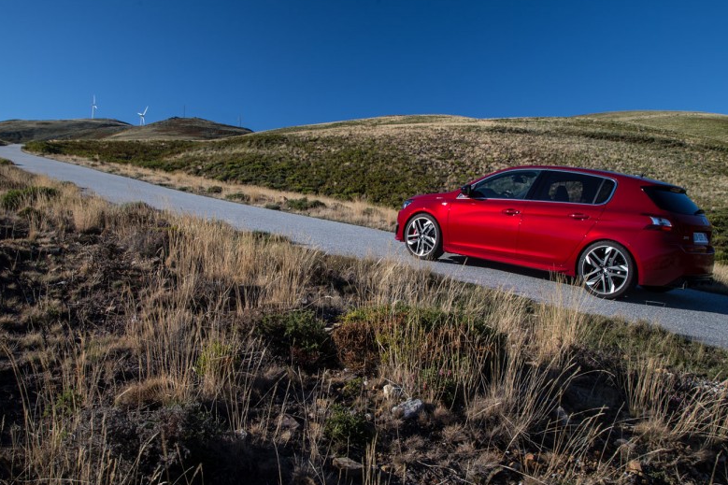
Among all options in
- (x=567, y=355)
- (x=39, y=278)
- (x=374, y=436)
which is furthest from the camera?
(x=39, y=278)

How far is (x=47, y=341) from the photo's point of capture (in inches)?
149

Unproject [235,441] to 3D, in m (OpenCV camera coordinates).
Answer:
(-0.75, 1.15, 2.72)

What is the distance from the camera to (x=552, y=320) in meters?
4.39

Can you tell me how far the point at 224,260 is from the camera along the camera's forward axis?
19.2ft

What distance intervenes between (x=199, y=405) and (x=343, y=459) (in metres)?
0.98

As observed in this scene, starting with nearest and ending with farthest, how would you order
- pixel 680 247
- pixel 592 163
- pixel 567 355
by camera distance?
pixel 567 355 < pixel 680 247 < pixel 592 163

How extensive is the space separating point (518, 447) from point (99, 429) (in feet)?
8.27

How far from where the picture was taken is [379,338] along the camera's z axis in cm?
396

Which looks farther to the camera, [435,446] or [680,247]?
[680,247]

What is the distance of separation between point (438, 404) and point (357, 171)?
33.0 m

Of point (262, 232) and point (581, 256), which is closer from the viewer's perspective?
point (581, 256)

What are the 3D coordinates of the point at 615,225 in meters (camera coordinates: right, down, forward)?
(3.42, -0.23, 6.46)

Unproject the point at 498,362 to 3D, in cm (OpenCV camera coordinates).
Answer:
(107, 95, 375)

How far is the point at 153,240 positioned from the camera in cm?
659

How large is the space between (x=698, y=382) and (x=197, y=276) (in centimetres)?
493

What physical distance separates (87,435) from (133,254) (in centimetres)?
409

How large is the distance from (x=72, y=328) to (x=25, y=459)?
5.93 ft

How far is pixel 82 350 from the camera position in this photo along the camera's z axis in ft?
11.3

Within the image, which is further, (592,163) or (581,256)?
(592,163)

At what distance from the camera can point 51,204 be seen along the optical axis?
8.65 m

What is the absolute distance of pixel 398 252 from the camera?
858 centimetres

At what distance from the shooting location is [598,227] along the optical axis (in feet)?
21.6
